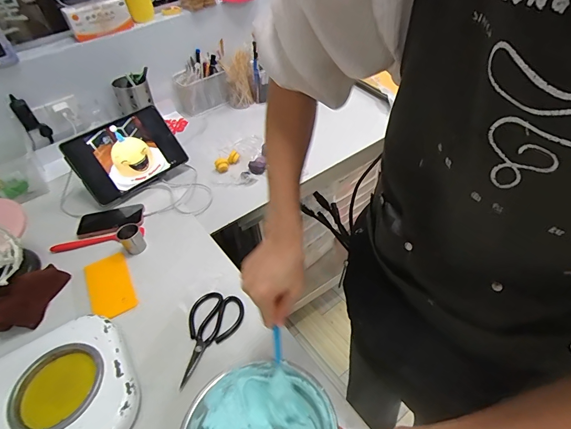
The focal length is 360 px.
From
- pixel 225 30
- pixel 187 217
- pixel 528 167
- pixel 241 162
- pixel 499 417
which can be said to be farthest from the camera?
pixel 225 30

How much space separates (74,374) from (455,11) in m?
0.646

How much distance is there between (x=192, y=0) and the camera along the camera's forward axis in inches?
40.66

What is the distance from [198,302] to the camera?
651mm

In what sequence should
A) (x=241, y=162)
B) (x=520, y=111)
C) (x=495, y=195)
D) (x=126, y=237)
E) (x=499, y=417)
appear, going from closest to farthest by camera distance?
(x=520, y=111) < (x=495, y=195) < (x=499, y=417) < (x=126, y=237) < (x=241, y=162)

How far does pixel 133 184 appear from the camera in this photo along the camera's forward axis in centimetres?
88.9

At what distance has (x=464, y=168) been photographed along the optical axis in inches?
10.92

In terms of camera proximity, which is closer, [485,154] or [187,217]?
[485,154]

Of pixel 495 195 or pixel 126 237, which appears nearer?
pixel 495 195

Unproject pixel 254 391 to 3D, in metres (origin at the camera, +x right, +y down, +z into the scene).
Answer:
(-0.044, 0.252, 0.510)

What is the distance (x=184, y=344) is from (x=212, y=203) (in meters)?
0.357

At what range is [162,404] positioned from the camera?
53.2 centimetres

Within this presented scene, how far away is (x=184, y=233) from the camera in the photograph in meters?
0.793

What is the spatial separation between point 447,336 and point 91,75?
1.165 metres

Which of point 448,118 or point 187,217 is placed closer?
point 448,118

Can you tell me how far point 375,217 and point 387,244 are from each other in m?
0.042

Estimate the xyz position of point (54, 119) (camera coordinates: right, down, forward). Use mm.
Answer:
(-634, -261, 982)

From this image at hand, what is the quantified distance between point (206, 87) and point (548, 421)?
1.146 meters

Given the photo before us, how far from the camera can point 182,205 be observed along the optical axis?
0.858 metres

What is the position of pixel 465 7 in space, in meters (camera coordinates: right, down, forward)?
(0.115, -0.132, 0.225)

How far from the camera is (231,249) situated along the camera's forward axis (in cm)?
141.9

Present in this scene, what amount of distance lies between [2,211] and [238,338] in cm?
48.8

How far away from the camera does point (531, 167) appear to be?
227mm
